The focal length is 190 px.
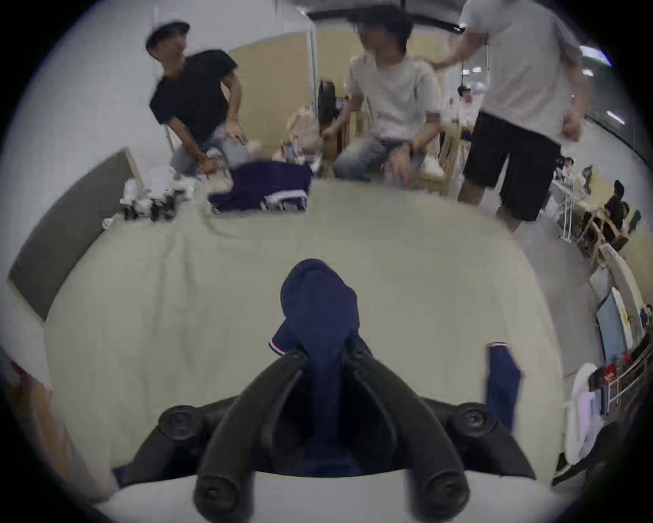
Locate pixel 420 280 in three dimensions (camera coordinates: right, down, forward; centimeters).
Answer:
(17.4, 3.4, 33.2)

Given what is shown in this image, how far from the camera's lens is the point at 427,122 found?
644mm

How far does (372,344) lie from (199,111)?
132.0 centimetres

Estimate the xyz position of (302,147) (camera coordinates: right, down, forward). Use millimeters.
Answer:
(-182, -861, 1299)

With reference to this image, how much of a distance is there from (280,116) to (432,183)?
1327 mm

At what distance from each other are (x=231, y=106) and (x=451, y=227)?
1204 millimetres

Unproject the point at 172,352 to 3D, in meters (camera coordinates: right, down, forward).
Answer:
(-0.263, 0.154, 0.239)

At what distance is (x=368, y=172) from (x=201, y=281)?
2.574ft

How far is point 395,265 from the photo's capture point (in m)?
0.359

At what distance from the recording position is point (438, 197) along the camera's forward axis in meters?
0.563

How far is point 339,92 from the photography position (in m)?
1.042

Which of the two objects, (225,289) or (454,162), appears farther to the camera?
(454,162)

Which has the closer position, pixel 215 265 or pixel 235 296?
pixel 235 296

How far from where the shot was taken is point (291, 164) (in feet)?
1.884

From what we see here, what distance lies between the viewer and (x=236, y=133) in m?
0.829

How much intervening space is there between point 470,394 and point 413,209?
46.6 centimetres

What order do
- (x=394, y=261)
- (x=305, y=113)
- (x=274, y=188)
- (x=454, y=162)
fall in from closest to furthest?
(x=394, y=261) → (x=274, y=188) → (x=454, y=162) → (x=305, y=113)

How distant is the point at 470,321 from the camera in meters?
0.265

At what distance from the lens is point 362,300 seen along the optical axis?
310 millimetres

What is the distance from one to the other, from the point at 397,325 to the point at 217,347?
28.3 cm

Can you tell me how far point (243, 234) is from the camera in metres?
0.445

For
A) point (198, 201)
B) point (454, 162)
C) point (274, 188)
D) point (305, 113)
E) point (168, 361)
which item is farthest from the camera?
point (305, 113)
